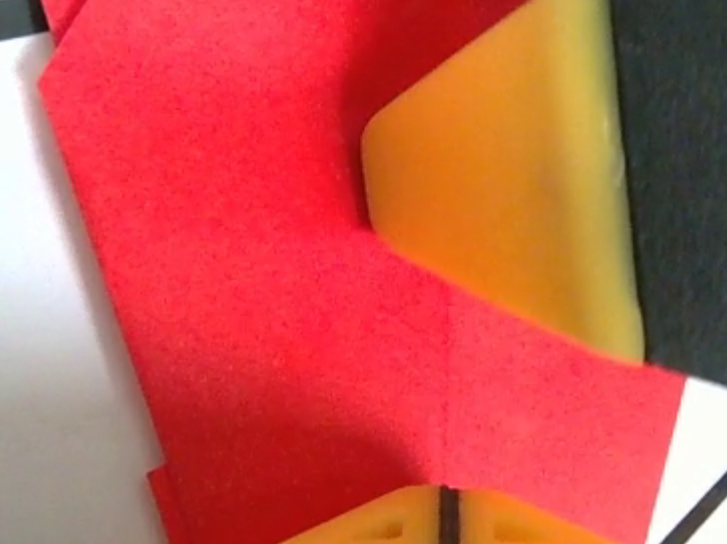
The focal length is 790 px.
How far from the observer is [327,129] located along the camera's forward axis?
0.315ft

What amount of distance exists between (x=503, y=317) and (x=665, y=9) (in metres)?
0.056

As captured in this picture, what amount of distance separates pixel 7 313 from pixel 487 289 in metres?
0.046

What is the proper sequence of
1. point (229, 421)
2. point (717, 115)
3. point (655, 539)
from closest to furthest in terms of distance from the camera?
point (717, 115) → point (229, 421) → point (655, 539)

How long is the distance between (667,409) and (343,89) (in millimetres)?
74

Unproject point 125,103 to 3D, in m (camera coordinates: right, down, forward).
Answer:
(-0.025, -0.018, 0.084)

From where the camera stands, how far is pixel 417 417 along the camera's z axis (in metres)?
0.100

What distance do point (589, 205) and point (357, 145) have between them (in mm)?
39

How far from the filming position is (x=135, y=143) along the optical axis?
0.084 m

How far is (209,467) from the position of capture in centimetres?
8.6

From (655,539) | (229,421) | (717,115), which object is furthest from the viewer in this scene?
(655,539)

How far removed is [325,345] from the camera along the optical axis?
0.310ft

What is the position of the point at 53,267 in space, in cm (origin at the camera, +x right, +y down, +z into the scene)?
(-3.0, -0.1, 8.0)

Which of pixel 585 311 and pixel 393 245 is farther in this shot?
pixel 393 245

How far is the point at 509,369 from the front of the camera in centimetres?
10.9

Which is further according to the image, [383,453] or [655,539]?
[655,539]

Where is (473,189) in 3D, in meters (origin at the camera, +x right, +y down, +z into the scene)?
(0.011, -0.008, 0.079)

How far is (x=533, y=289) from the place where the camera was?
74mm

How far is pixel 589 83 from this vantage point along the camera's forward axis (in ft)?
0.211

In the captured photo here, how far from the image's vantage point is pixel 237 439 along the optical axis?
0.289 ft

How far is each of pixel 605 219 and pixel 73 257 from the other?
0.051 m

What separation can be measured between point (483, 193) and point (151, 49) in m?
0.039
